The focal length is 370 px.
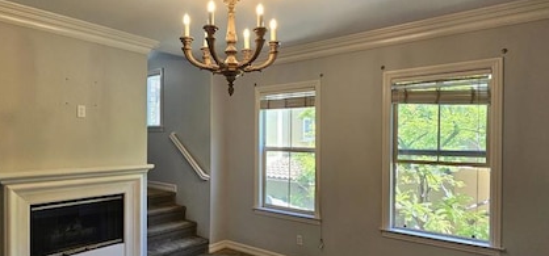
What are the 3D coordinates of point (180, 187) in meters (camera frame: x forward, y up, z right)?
(4.88, -0.79, -1.26)

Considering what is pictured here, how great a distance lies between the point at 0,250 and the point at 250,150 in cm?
264

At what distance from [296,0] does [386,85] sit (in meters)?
1.29

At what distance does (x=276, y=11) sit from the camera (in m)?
2.99

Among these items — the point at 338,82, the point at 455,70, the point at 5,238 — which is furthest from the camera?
the point at 338,82

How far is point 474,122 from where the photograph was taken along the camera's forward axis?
10.4 feet

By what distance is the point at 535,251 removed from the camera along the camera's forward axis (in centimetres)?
288

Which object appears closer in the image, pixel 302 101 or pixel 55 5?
pixel 55 5

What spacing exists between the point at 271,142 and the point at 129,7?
2232 millimetres

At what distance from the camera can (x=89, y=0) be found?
2666 mm

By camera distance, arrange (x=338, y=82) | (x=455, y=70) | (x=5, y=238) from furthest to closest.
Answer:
(x=338, y=82), (x=455, y=70), (x=5, y=238)

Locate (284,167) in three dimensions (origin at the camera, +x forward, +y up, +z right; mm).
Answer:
(4326, -457, 103)

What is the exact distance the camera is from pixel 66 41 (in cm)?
313

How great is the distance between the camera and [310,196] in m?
4.13

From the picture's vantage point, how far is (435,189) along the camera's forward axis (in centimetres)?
338

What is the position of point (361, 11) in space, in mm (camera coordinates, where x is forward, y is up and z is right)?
(3027, 912, 673)

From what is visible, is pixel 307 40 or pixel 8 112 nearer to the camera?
pixel 8 112

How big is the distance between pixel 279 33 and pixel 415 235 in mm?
2214

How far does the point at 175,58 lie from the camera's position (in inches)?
197

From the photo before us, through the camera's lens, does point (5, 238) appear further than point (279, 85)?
No

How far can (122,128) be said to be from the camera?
3.54 metres

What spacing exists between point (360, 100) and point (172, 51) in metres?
2.16

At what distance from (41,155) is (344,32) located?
9.49ft
